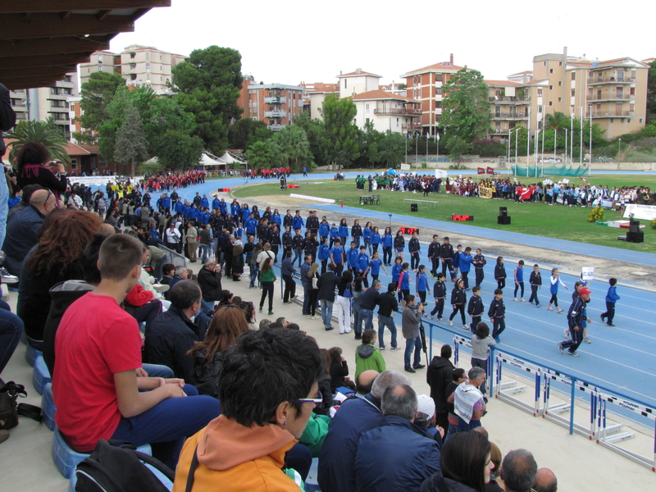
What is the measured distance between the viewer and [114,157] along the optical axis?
62.5 m

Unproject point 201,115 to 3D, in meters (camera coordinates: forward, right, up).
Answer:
(74.12, -17.49, 18.06)

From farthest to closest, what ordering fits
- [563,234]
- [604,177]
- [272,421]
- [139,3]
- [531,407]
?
1. [604,177]
2. [563,234]
3. [531,407]
4. [139,3]
5. [272,421]

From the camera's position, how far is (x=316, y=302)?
45.2 feet

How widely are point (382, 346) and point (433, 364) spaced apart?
4297mm

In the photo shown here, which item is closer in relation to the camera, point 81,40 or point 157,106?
point 81,40

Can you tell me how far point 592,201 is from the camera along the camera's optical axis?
39.0m

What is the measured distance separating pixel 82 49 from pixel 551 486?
10552 mm

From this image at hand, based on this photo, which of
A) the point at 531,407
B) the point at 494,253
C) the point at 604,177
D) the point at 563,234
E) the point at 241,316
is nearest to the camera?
the point at 241,316

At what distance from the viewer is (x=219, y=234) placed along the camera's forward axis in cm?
1970

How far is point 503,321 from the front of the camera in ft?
42.6

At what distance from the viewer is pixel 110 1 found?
284 inches

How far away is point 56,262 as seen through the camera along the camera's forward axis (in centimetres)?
412

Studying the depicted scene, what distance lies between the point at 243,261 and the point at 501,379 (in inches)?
393

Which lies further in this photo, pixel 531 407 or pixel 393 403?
pixel 531 407

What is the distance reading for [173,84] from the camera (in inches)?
3100

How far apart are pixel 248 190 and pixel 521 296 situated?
41.0 metres

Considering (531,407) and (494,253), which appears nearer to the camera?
(531,407)

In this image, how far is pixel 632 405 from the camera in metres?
7.45

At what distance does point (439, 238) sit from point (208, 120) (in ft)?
180

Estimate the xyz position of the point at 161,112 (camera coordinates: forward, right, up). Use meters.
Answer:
(67.38, -20.94, 16.72)

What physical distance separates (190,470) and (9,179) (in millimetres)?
10790

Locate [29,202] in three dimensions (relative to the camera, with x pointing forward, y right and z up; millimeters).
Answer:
(6273, -3492, 503)
